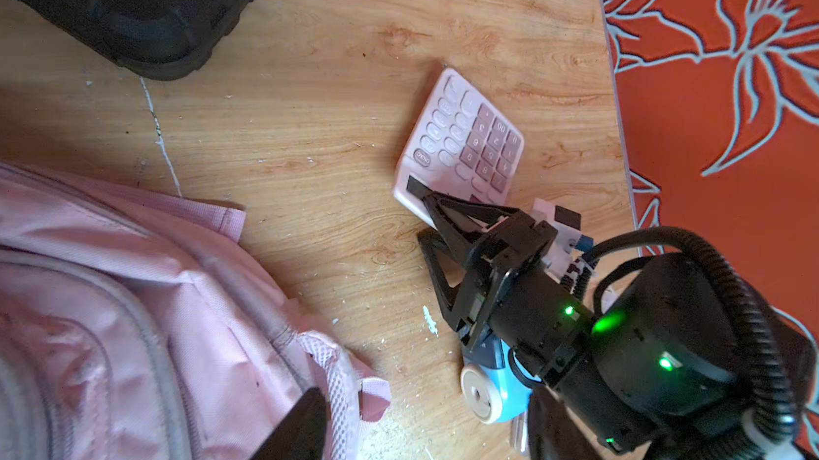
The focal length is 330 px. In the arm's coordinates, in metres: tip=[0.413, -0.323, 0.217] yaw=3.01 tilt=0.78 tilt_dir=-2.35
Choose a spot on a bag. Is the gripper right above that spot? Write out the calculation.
Bag: at (133, 353)
Where the gripper would land: (312, 328)
Error right in the picture: about -0.084 m
Error up in the picture: about -0.002 m
Picture right, in the arm's axes = (cos(yaw), sin(yaw)) = (cos(3.01), sin(3.01)) = (-0.991, 0.131)
Picture up, in the arm's axes = (-sin(yaw), cos(yaw)) = (-0.131, -0.991)
Move = error right * picture right + error up * picture up = -0.084 * (-0.991, 0.131) + (-0.002) * (-0.131, -0.991) = (0.084, -0.009) m
New position = tip + move = (0.413, -0.323) + (0.084, -0.009) = (0.497, -0.332) m
Length of the move = sqrt(0.084^2 + (-0.009)^2) = 0.084 m
Lined up (within 0.02 m)? 0.084 >= 0.02, so no
